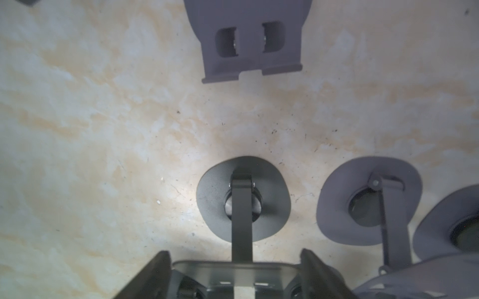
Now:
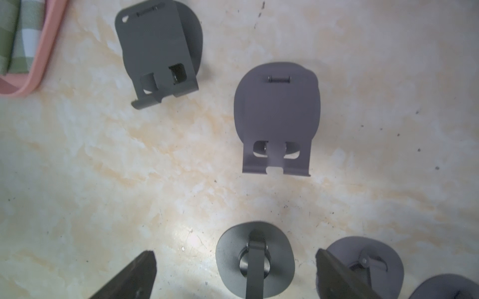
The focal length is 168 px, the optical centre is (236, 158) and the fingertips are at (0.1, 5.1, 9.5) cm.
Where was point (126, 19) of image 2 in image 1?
out of view
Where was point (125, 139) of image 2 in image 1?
[43, 71]
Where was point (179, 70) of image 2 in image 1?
out of view
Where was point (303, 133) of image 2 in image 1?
[290, 8]
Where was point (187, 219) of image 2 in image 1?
[154, 167]
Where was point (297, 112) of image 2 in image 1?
out of view
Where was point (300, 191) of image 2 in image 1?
[291, 107]
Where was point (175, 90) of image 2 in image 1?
out of view
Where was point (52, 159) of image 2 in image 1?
out of view
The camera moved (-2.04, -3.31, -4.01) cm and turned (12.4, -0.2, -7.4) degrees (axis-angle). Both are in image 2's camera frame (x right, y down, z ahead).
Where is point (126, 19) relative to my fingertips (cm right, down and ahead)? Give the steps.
In image 1: out of view, so can't triangulate
Estimated depth ≈ 15.4 cm
Right of the camera ≈ -10.0 cm
Down from the camera ≈ -12.0 cm
From the fingertips = (right, down, depth) - fingertips = (-10.0, -12.0, 15.4) - (0.1, 5.1, 9.5) = (-10.1, -17.1, 5.9) cm
Would the fingertips close on that exact spot? no
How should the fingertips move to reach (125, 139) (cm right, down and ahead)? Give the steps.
In image 1: (43, 71)
Lens distortion: small
Without the rotation = (43, 71) rotated by (-12.4, 0.2, 7.4) degrees = (72, 92)
Disparity in x = 72 - 125 = -53 px
Pixels from centre = 72 - 236 = -164 px
Depth = (focal length × move right - pixels from centre × move ahead) / disparity = (168 × (-2.04) - (-164) × (-4.01)) / (-53) = (-342.72 - 657.64) / (-53) = -1000.36 / (-53) = 18.9 cm
Right of the camera = (x - centre x) × depth / focal length = (125 - 236) × 18.9 / 168 = -12.5 cm
Down from the camera = (y - centre y) × depth / focal length = (139 - 158) × 18.9 / 168 = -2.1 cm
From the fingertips = (right, down, depth) - fingertips = (-12.5, -2.1, 18.9) - (0.1, 5.1, 9.5) = (-12.6, -7.2, 9.4) cm
Would the fingertips close on that exact spot? no
